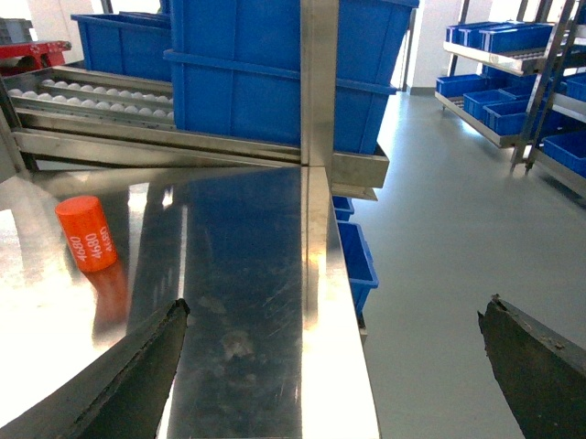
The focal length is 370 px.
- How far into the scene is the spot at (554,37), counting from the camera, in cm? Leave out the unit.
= 241.4
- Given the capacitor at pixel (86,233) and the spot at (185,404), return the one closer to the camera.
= spot at (185,404)
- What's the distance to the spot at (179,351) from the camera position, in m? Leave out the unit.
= 0.098
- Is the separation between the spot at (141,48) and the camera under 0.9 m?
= no
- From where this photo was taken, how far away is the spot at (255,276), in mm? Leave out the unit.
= 448
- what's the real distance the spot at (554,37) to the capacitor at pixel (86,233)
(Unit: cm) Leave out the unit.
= 306.6
